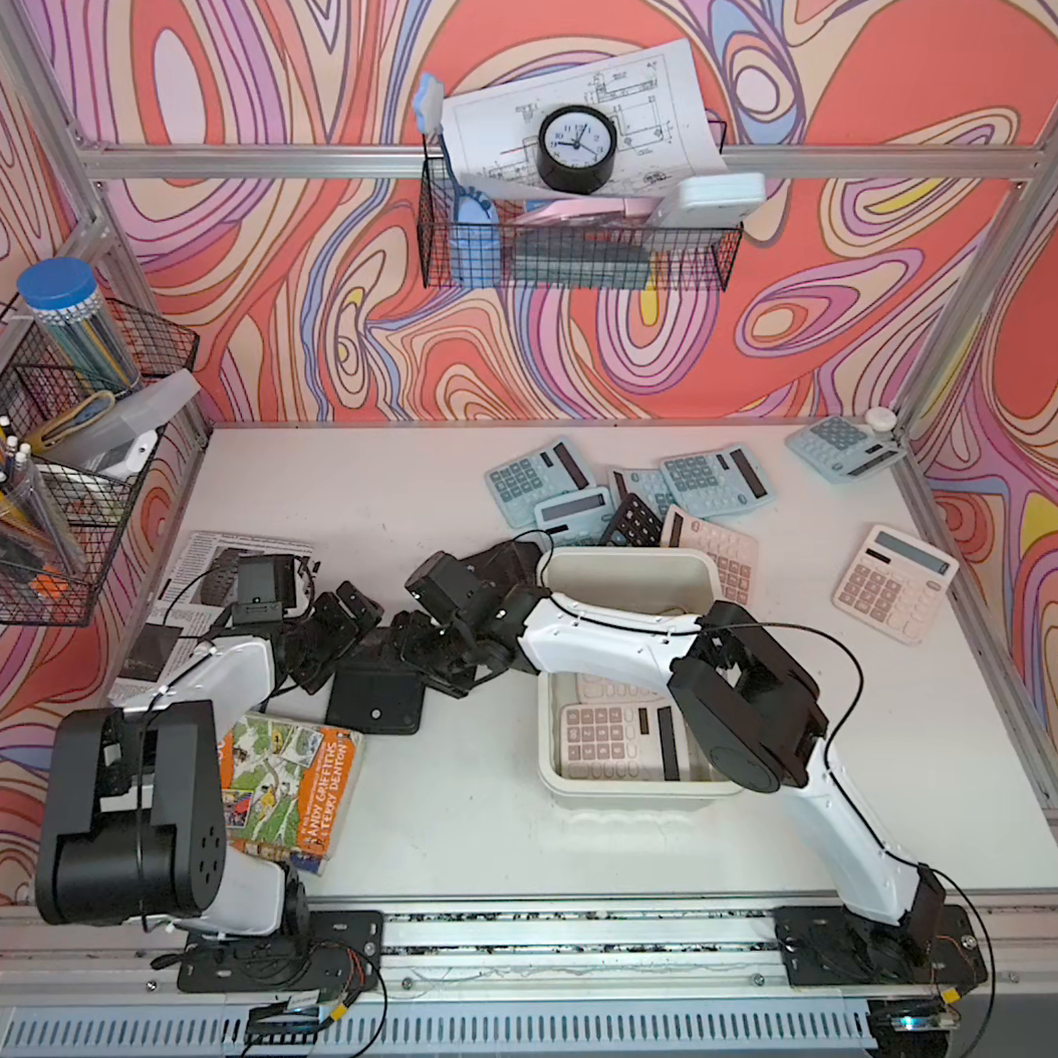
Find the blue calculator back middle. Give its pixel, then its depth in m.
(705, 482), 1.114 m
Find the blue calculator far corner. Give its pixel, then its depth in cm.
(836, 447), 117.0 cm
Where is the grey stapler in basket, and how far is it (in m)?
(122, 441), 0.734 m
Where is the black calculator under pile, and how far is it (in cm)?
(638, 522), 102.4 cm
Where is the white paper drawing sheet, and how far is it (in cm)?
(654, 102), 84.2 cm
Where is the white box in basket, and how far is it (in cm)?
(728, 196), 72.3 cm
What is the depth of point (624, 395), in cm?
123.6
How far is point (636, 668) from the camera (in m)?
0.599
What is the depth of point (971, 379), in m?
1.091
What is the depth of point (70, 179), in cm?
89.8
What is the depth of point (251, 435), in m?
1.264
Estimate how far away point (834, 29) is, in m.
0.823
